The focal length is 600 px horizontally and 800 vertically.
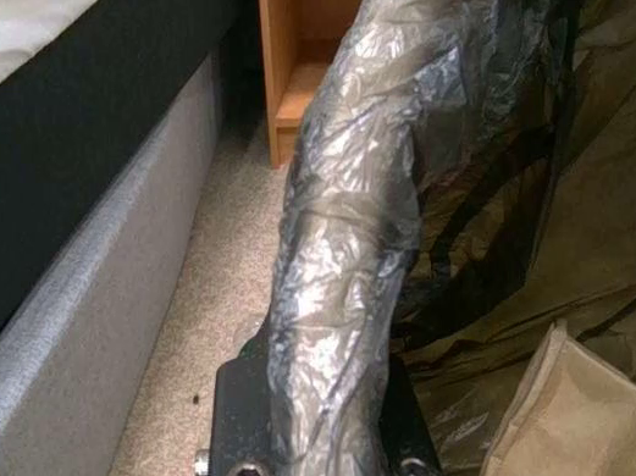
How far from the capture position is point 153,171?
0.664 meters

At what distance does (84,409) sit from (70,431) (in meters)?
0.024

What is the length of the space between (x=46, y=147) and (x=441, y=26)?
411mm

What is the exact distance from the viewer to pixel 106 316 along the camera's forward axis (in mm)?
542

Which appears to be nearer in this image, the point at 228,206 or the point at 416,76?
the point at 416,76

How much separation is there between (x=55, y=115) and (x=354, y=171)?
42.2 cm

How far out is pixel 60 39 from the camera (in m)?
0.475

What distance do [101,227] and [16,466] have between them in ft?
0.640

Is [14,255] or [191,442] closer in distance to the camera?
[14,255]

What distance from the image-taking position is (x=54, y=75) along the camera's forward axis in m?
0.470

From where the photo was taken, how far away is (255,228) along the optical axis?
2.863ft

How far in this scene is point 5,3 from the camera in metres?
0.401

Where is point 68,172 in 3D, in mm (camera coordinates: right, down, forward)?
(-217, -43, 500)

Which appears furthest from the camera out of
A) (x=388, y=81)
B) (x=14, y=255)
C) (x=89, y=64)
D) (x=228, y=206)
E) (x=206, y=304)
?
(x=228, y=206)

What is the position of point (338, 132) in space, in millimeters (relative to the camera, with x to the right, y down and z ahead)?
(4, -16, 125)

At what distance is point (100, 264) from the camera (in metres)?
0.524

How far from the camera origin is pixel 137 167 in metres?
0.630
